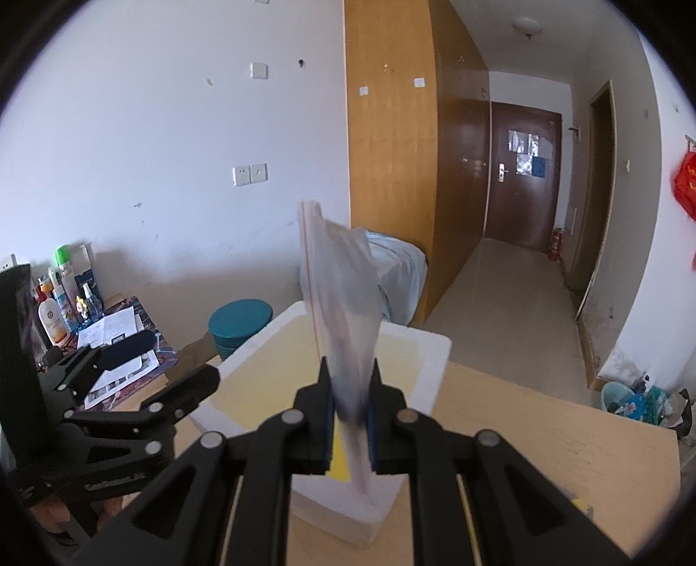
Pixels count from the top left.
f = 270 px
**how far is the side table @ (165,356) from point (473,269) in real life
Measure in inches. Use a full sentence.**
Measured in 3D, the distance from point (473,269) to the side table @ (165,356) is 104.7in.

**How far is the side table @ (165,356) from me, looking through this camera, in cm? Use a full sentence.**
Relative to the camera, the side table @ (165,356) sits at a depth of 43.3cm.

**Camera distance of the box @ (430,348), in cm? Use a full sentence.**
The box @ (430,348) has a depth from the camera of 22.0cm.

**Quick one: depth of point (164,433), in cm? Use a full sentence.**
From where the picture was taken, point (164,433) is about 8.4cm away.

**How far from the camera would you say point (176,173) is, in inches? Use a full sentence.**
The camera sees point (176,173) at a depth of 30.0in.

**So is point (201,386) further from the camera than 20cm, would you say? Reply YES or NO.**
NO.

